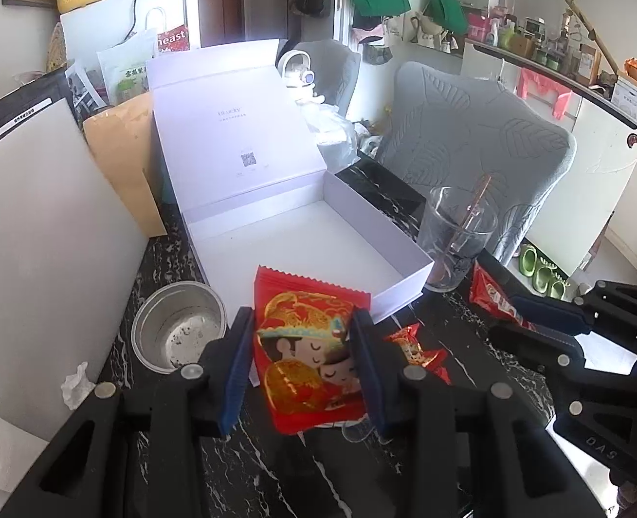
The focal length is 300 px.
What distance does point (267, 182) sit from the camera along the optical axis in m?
0.398

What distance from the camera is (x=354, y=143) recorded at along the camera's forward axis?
1.656 feet

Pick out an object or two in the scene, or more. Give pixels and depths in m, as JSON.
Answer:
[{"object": "red snack packet", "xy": [307, 350], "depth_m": 0.102}]

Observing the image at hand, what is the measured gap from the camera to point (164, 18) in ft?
2.183

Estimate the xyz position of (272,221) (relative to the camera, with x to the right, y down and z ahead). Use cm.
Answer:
(-6.7, -5.5, 43.0)

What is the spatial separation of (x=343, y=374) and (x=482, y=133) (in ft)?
1.969

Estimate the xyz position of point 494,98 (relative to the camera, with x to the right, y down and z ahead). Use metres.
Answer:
(0.383, -0.330, 0.487)

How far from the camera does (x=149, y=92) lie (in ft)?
1.090

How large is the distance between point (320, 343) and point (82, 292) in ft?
0.932

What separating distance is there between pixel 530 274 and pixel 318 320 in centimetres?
173.6

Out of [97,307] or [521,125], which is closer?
[97,307]

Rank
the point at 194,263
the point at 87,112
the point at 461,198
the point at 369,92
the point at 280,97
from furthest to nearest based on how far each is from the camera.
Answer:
the point at 369,92, the point at 87,112, the point at 280,97, the point at 194,263, the point at 461,198

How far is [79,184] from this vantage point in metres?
0.252

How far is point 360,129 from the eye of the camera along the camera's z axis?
215.2 cm

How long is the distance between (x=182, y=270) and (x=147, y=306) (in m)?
0.106

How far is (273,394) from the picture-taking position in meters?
0.098

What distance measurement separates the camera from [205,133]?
1.237 feet

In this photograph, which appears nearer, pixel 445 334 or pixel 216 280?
pixel 445 334
